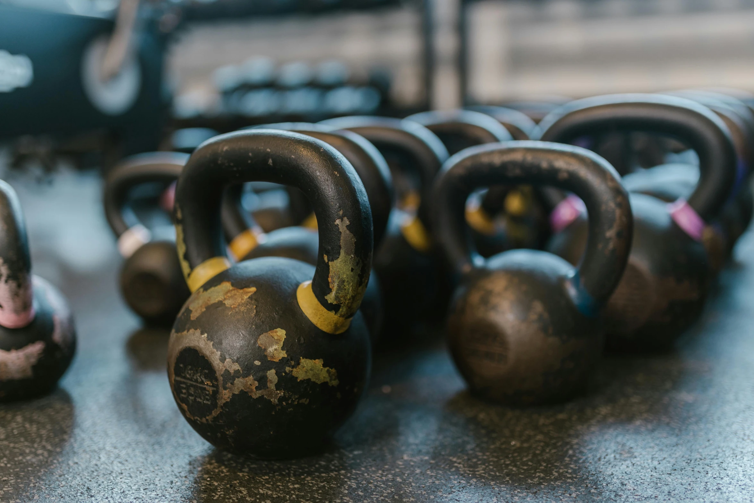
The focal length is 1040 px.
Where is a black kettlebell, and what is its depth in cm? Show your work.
Position in the image: (271, 307)
Opposite edges: (267, 457), (276, 131)
Apparent span = √((276 − 267)² + (457 − 131)²) = 326 px
True span ≈ 27.3 cm
Depth = focal length × true span ÷ apparent span = 1040 × 27.3 ÷ 326 = 87.1 cm
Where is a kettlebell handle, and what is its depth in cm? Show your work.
Position in the image: (283, 169)
Opposite edges: (188, 160), (371, 266)
Apparent span = √((371 − 188)² + (266 − 160)²) = 211 px
True span ≈ 17.6 cm
Depth = focal length × true span ÷ apparent span = 1040 × 17.6 ÷ 211 = 86.7 cm
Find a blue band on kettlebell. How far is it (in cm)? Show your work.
Position in the image: (582, 297)
Opposite edges: (569, 277), (595, 316)
Apparent span = √((595 − 569)² + (316 − 277)²) = 47 px
True span ≈ 4.5 cm
Depth = focal length × true span ÷ apparent span = 1040 × 4.5 ÷ 47 = 99.6 cm
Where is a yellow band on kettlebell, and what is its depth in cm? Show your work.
Position in the image: (320, 311)
Opposite edges: (296, 290), (342, 333)
Apparent span = √((342 − 296)² + (333 − 290)²) = 63 px
True span ≈ 5.3 cm
Depth = focal length × true span ÷ apparent span = 1040 × 5.3 ÷ 63 = 87.5 cm
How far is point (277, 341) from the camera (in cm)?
85.6
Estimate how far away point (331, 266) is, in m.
0.844
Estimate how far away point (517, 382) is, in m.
0.996
